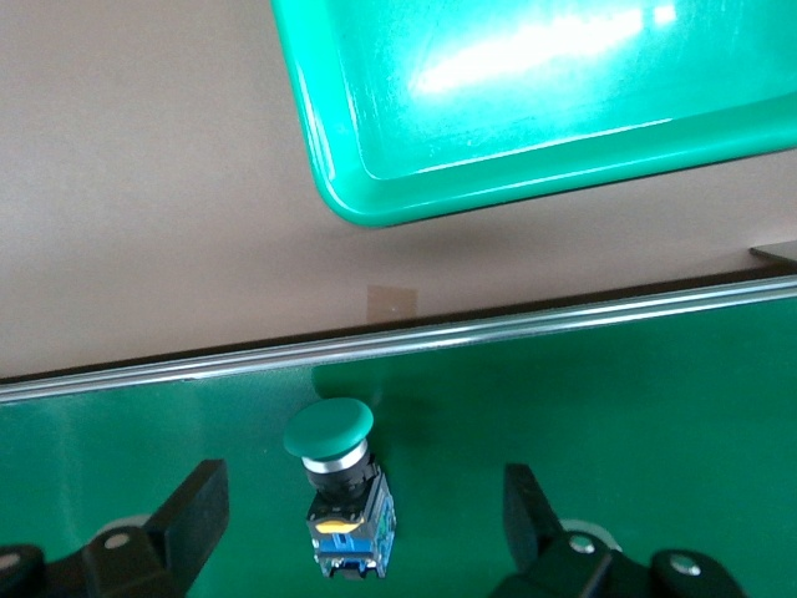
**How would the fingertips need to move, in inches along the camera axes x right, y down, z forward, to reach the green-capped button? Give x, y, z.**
(-0.8, -0.2, 1.6)

